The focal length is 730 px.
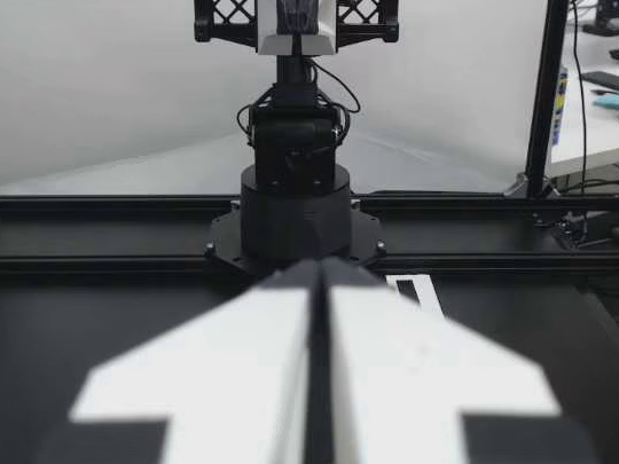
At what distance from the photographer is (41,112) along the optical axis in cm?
94.9

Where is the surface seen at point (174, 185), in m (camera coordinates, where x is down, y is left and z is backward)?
(-0.065, 0.187, -1.019)

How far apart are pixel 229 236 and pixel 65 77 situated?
0.350 meters

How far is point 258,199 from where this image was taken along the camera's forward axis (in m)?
0.665

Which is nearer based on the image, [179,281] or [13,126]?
[179,281]

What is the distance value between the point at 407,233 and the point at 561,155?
0.355m

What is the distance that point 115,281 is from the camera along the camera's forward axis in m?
0.747

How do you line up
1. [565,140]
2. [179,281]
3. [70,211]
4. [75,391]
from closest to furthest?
[75,391], [179,281], [70,211], [565,140]

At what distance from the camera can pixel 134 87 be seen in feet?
3.120

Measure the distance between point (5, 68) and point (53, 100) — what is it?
0.221ft

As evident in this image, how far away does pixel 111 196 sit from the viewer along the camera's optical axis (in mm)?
908

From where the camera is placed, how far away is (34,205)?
0.901m

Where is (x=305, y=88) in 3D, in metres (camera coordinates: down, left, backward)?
(-0.122, 0.003, -0.621)

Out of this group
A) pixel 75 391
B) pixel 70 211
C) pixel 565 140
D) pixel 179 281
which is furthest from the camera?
pixel 565 140

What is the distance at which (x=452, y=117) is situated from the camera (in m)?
0.968

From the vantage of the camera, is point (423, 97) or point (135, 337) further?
point (423, 97)

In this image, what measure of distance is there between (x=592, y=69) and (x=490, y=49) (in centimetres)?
67.8

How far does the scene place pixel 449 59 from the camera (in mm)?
932

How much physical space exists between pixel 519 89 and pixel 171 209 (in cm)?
46.6

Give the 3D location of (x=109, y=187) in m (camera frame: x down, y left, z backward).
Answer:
(-0.061, 0.274, -1.007)

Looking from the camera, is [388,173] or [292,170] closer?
[292,170]

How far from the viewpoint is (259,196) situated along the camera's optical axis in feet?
2.171

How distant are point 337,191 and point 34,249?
368 millimetres
